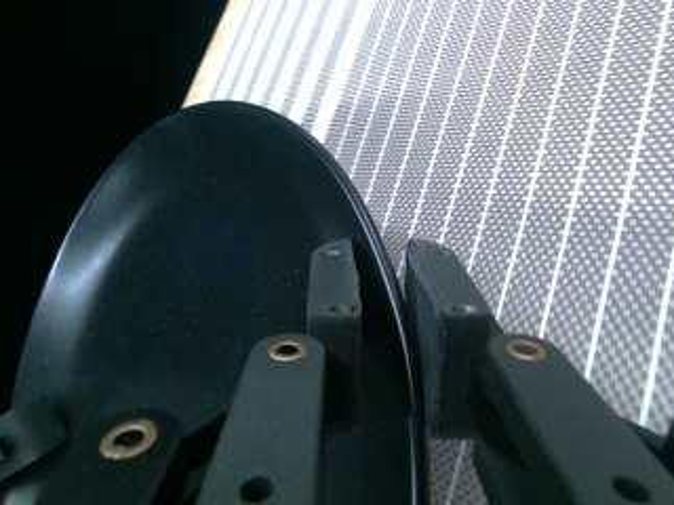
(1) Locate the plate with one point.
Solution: [190, 274]
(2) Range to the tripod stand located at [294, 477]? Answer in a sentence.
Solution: I don't see a tripod stand.
